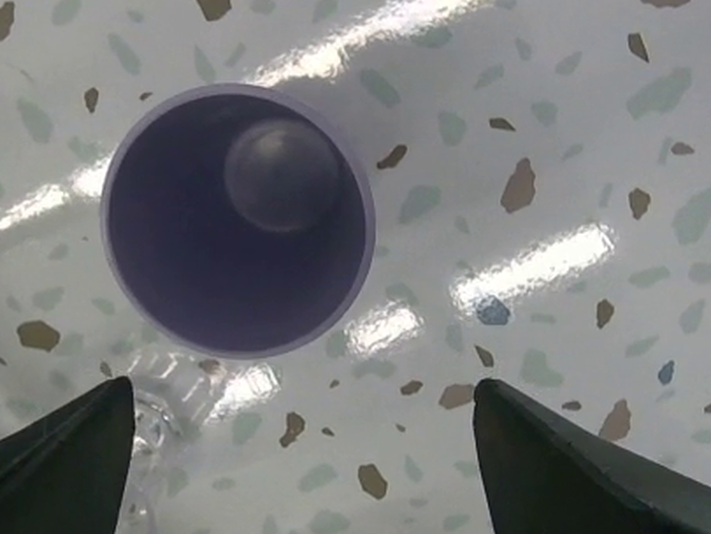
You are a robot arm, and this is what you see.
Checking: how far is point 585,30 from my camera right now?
27.7 cm
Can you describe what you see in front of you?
I'm looking down at a purple cup on a pale, glossy speckled surface with bright light reflections. Part of a clear, transparent object is at the lower left, and my two dark gripper fingers show at the bottom corners.
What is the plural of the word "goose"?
Geese
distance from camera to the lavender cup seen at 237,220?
29.6 cm
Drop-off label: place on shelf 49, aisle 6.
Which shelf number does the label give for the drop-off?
Shelf 49
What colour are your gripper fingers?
Black
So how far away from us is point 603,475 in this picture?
9.1 cm
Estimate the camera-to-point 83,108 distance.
28.9 cm
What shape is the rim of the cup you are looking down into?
Round, like a circle
